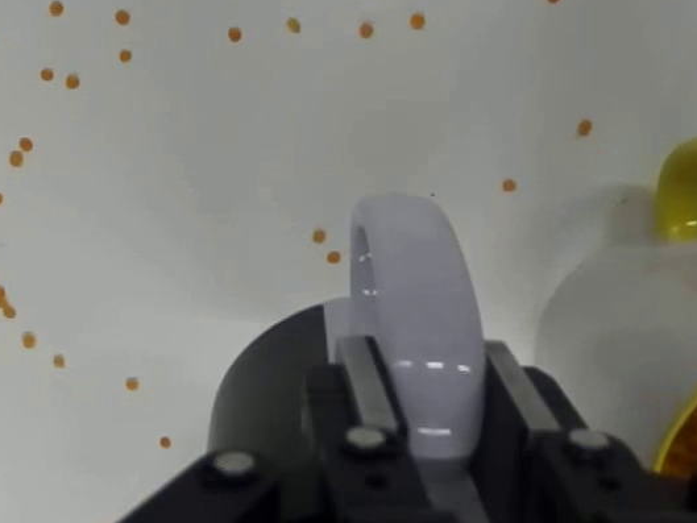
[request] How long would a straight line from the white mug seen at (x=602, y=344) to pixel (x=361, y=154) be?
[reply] 0.094 metres or so.
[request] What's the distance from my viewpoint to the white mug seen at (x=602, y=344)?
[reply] It's 0.272 metres away.
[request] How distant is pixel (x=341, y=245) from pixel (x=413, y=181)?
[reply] approx 0.031 metres
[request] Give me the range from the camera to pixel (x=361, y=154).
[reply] Its depth is about 0.295 metres.
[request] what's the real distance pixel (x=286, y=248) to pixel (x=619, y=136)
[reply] About 0.112 metres, straight-line.
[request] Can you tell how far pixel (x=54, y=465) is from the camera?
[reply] About 0.315 metres.
